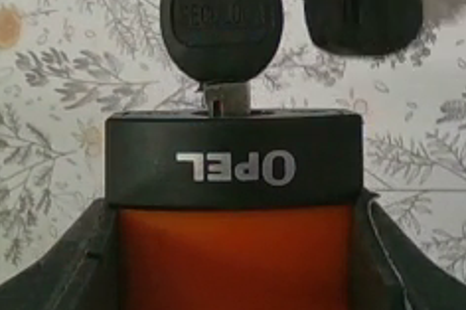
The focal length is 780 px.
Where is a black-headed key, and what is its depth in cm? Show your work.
Pixel: (220, 22)
Opposite edges: (160, 17), (283, 17)
Size in pixels = 283 - 160 = 123 px
Actual size ≈ 2.2 cm
Distance from the camera = focal length * actual size / size in pixels = 780 * 2.2 / 123 = 14.0 cm
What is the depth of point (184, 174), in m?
0.131
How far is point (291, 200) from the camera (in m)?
0.132
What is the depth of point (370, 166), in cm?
37.2
